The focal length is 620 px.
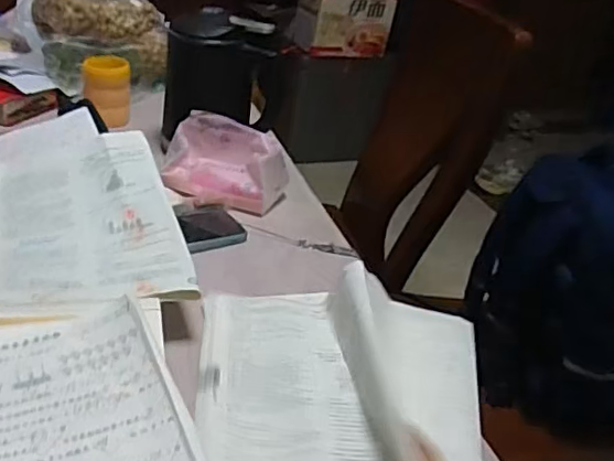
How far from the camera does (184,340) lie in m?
0.594

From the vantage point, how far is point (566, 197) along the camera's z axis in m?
0.929

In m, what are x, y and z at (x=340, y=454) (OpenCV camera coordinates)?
(0.022, 0.167, 0.457)

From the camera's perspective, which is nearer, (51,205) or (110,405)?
(110,405)

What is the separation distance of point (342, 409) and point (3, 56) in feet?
2.974

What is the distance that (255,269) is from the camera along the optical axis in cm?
71.9

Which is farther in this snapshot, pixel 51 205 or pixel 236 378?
pixel 51 205

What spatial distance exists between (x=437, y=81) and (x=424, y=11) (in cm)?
16.8

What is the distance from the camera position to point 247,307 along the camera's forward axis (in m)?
0.646

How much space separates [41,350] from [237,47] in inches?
22.04

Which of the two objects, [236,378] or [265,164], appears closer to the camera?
[236,378]

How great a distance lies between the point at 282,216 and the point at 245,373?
320 mm

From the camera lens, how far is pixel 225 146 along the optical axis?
0.848 meters

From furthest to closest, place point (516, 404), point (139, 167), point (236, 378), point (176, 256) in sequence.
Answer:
point (516, 404) → point (139, 167) → point (176, 256) → point (236, 378)

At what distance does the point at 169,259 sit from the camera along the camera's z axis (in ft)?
2.011

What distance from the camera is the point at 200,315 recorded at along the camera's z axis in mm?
624

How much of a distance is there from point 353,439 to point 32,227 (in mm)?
411

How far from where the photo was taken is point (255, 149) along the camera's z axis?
832 millimetres

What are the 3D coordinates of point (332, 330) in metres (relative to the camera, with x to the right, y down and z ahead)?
(0.021, 0.100, 0.613)

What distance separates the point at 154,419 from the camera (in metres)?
0.415

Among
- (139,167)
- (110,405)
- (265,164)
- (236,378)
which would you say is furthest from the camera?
(265,164)

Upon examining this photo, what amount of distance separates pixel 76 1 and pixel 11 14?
0.747 feet

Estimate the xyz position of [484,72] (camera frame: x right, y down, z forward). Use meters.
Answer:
(0.285, -0.260, 1.145)
